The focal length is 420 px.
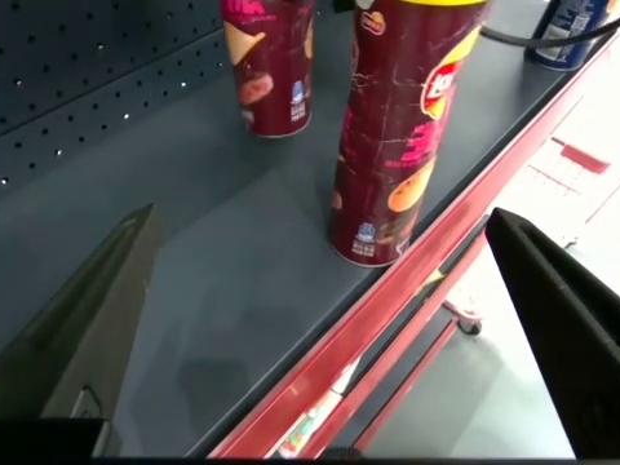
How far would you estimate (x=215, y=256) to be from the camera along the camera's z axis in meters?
0.332

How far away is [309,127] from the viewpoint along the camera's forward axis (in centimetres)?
43.3

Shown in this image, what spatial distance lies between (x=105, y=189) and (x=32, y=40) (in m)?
0.126

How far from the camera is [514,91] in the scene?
47.8 centimetres

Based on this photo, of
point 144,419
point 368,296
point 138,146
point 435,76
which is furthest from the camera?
point 138,146

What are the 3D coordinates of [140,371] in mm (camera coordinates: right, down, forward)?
(-112, 92, 273)

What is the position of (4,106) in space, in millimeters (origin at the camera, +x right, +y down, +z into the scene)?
(-245, -101, 332)

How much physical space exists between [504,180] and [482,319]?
0.939 metres

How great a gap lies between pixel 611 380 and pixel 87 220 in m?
0.369

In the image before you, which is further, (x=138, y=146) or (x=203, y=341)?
(x=138, y=146)

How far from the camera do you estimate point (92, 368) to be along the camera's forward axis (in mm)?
78

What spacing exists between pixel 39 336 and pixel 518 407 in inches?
51.16

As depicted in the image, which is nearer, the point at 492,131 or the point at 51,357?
the point at 51,357

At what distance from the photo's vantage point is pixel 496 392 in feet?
3.774

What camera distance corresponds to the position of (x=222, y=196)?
372 millimetres

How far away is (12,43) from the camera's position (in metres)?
0.314

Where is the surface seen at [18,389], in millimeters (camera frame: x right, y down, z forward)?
(-46, 25, 65)

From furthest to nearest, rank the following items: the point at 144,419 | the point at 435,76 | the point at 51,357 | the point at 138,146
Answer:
the point at 138,146 → the point at 144,419 → the point at 435,76 → the point at 51,357

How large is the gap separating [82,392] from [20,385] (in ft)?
0.035

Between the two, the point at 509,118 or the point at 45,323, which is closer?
the point at 45,323

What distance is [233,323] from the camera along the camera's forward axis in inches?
11.68

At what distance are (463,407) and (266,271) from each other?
39.48 inches

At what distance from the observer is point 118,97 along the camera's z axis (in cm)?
40.5
